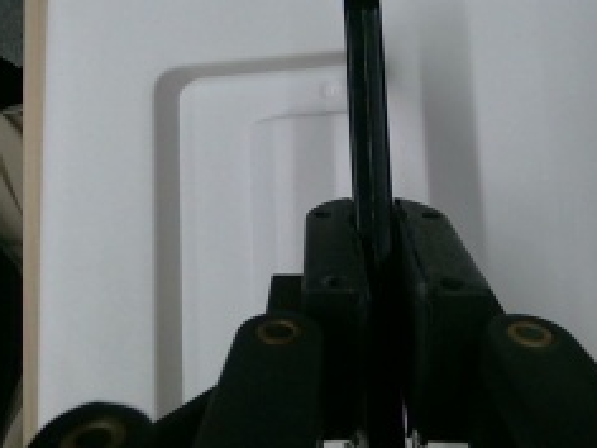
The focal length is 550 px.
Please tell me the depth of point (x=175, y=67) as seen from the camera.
In this image, the depth of point (x=175, y=67) is roughly 14.4 cm.
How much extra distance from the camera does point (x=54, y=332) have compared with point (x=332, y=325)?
Point (x=54, y=332) sits deeper in the scene than point (x=332, y=325), by 6.4 cm.
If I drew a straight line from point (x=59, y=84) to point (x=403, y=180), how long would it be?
The vector from point (x=59, y=84) to point (x=403, y=180) has a length of 9.8 cm.
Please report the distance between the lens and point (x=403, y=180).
From the viewpoint of this photo, point (x=403, y=180) is 12.3 cm away.
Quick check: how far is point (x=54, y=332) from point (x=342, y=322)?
The 3D distance between point (x=54, y=332) and point (x=342, y=322) comes to 9.3 cm.
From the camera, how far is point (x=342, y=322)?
Point (x=342, y=322) appears at a camera distance of 7.4 cm.
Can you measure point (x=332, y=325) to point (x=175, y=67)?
The distance of point (x=332, y=325) from point (x=175, y=67) is about 9.6 cm.
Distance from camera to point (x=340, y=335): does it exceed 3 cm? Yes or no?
Yes.
